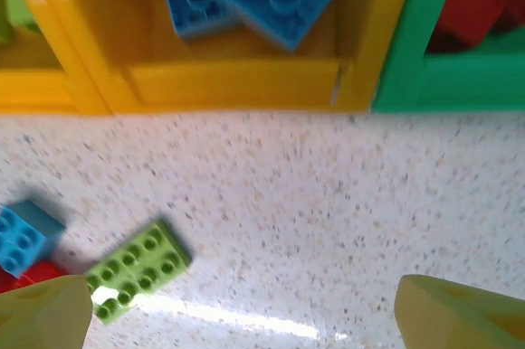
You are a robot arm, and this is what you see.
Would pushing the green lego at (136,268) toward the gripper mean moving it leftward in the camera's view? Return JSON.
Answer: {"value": "no"}
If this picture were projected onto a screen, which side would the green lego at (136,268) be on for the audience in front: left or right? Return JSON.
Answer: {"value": "left"}
